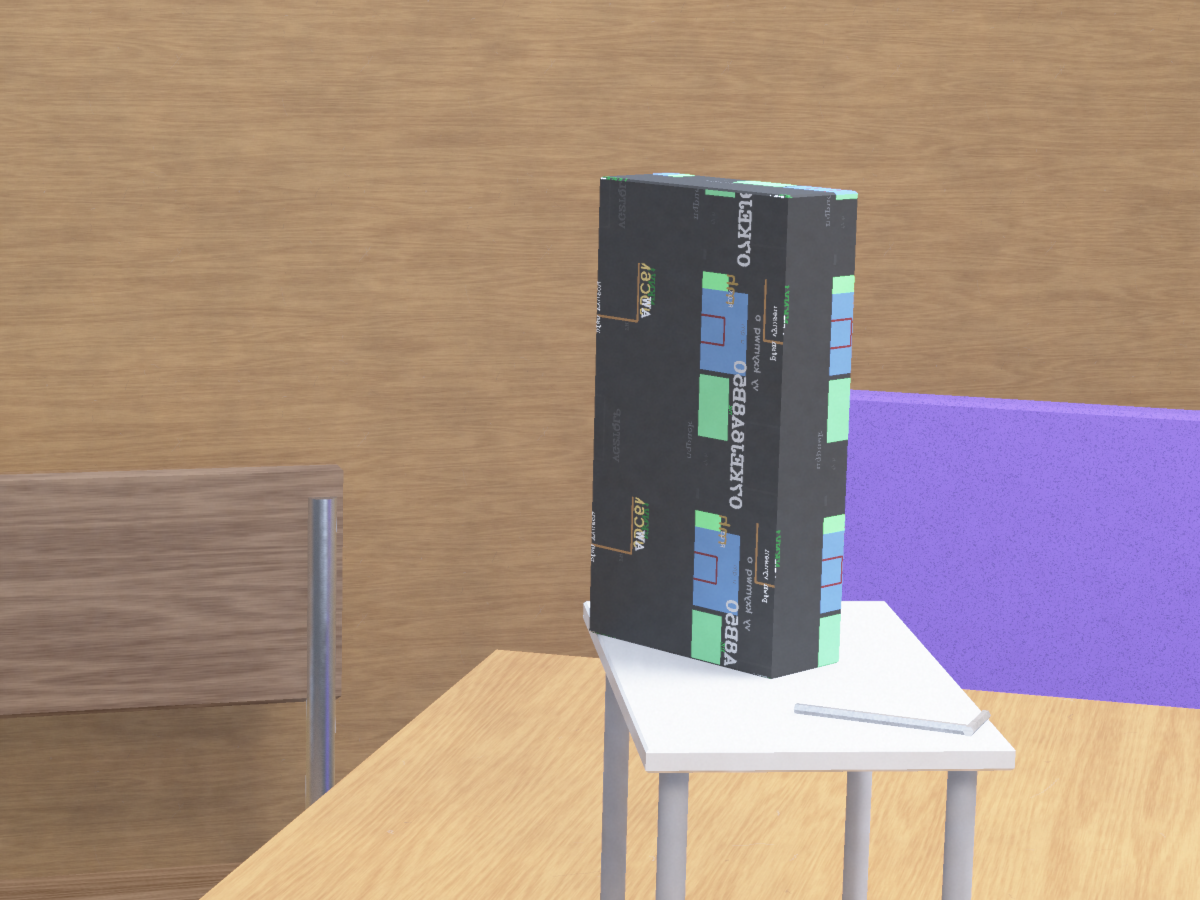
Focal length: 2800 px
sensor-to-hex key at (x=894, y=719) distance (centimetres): 93.5
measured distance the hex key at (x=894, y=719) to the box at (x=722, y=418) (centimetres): 13.0
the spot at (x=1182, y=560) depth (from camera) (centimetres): 228.4
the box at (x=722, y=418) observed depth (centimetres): 99.4
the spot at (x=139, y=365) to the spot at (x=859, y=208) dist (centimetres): 79.3
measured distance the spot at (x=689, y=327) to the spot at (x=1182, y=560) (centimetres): 136.4
